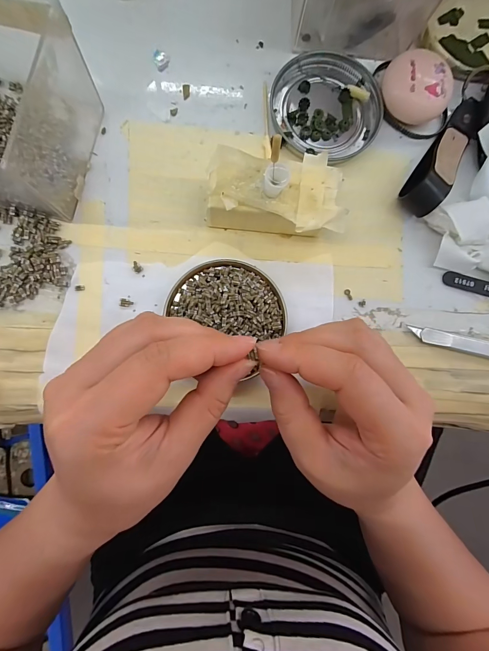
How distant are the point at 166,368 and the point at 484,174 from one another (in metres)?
0.255

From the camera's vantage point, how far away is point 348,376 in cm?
13.6

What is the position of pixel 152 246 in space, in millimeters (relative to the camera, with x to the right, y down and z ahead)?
(-63, -54, 219)

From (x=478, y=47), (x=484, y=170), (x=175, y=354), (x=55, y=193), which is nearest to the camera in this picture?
(x=175, y=354)

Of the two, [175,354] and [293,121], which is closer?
[175,354]

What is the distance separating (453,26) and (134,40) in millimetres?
242

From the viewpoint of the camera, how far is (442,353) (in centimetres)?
22.4

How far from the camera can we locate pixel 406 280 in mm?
231

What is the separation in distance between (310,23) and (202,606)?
16.08 inches

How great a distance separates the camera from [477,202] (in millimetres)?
221

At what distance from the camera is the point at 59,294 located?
21.2 centimetres

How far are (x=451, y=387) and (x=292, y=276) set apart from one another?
13.7 centimetres

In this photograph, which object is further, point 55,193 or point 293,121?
point 293,121

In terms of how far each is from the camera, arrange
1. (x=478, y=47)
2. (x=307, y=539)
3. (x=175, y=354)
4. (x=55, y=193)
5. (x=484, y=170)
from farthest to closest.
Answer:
(x=307, y=539), (x=478, y=47), (x=484, y=170), (x=55, y=193), (x=175, y=354)

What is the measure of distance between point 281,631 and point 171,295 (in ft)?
0.700

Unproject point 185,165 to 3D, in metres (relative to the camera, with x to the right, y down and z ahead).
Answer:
(-0.041, -0.112, 0.225)

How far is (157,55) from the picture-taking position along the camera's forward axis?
8.98 inches

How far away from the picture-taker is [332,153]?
23.3 cm

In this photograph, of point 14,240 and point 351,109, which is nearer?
point 14,240

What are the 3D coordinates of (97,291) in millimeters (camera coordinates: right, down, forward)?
(-98, -23, 213)

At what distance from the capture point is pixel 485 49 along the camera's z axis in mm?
249

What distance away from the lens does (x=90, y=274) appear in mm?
214

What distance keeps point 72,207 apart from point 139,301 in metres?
0.076
